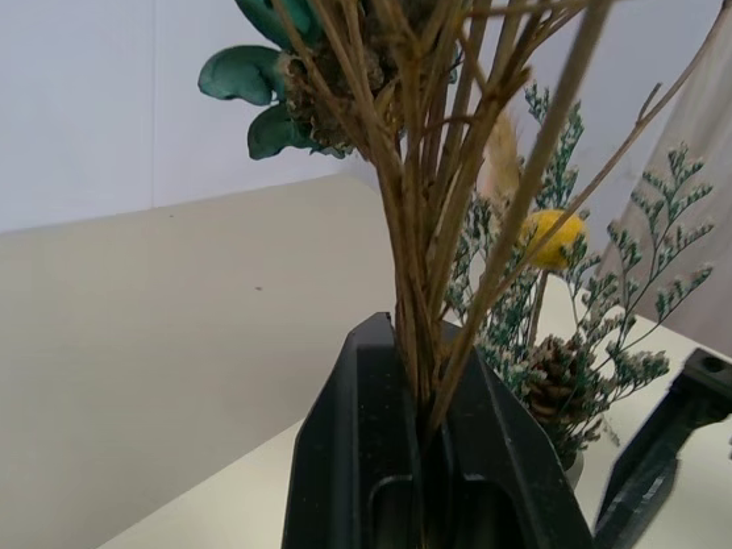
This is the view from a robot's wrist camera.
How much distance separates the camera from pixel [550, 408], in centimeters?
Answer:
Roughly 23.0 centimeters from the viewpoint.
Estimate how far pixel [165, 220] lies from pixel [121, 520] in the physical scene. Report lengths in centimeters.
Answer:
Around 43.9 centimeters, point to point.
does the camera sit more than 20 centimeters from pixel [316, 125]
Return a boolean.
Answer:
false
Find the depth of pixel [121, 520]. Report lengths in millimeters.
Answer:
Estimated at 306 millimeters.
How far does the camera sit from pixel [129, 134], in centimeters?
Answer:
Somewhere near 59.5 centimeters.
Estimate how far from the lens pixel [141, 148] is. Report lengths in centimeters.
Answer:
I'd estimate 61.2 centimeters.
